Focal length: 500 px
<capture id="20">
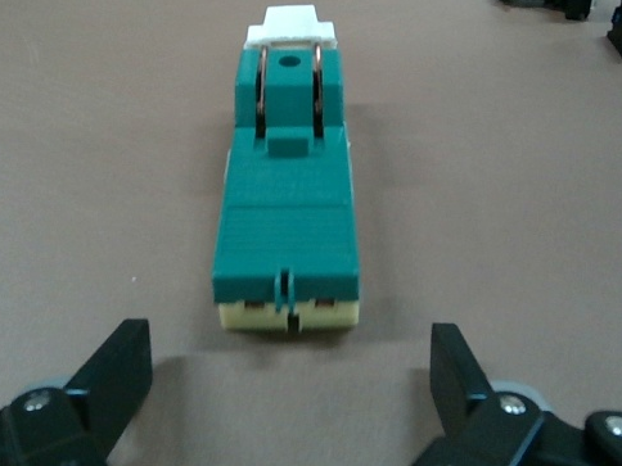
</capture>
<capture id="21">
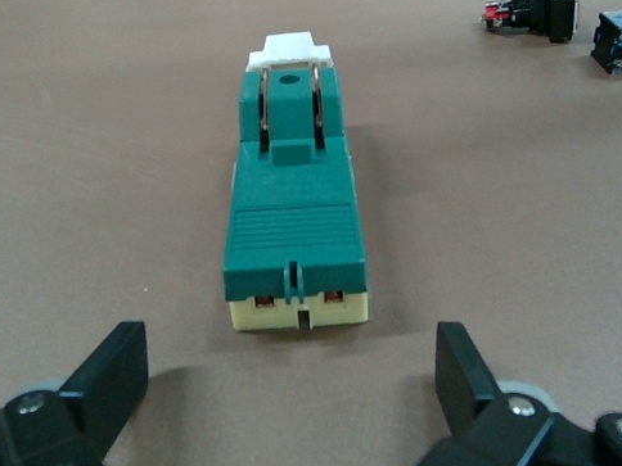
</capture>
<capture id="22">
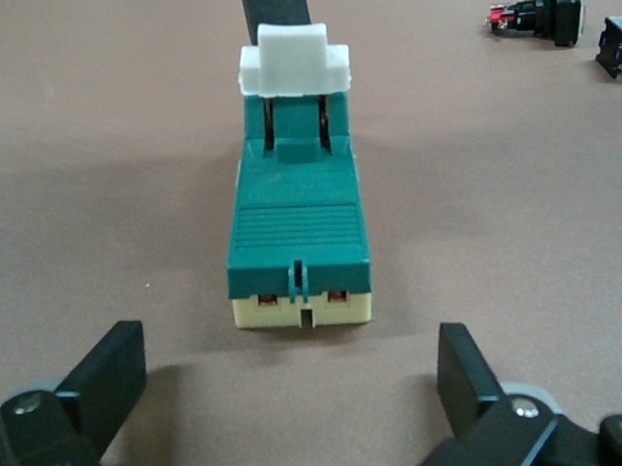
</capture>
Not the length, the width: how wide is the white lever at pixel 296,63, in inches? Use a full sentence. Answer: The white lever at pixel 296,63 measures 1.0 inches across.
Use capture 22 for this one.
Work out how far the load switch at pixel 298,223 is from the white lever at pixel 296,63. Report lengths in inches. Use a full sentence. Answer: The real-world distance between the load switch at pixel 298,223 and the white lever at pixel 296,63 is approximately 2.4 inches.
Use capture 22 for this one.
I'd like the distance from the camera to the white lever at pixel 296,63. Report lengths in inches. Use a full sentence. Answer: Looking through the camera, the white lever at pixel 296,63 is about 7.2 inches away.
